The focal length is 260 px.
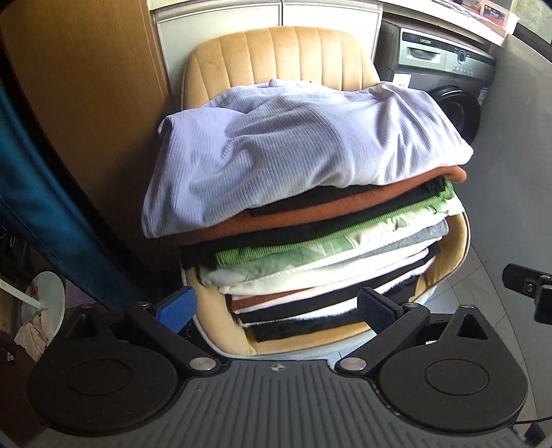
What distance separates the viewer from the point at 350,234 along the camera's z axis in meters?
0.331

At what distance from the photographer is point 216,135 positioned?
0.318 metres

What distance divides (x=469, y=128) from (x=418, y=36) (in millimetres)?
487

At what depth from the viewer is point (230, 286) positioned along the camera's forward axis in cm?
37.5

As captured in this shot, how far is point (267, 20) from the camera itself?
1.280 feet

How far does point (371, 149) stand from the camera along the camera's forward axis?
0.804ft

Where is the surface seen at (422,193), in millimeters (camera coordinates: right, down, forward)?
(204, -53, 323)

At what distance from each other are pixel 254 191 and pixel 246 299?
0.669 ft

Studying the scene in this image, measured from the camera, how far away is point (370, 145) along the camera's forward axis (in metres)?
0.246

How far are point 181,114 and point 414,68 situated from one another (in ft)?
1.976

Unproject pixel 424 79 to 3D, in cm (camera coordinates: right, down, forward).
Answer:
(41.0, -42.6, 54.8)

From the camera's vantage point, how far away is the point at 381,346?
0.068 metres

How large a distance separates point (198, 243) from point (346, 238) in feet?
0.617

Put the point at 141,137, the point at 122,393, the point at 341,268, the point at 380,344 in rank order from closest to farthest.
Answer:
the point at 122,393 < the point at 380,344 < the point at 341,268 < the point at 141,137

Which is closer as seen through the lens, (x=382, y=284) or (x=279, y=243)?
(x=279, y=243)

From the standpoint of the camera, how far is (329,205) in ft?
0.998

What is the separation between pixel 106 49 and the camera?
28.9cm

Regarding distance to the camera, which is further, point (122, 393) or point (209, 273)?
point (209, 273)

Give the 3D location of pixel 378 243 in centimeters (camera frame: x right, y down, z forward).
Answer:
(14.3, 1.7, 34.9)

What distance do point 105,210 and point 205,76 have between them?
0.454 metres

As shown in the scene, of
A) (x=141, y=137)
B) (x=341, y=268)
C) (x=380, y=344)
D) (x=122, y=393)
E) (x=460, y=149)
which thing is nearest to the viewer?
(x=122, y=393)

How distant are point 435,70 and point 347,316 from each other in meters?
0.692

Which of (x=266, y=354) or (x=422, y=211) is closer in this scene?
(x=422, y=211)
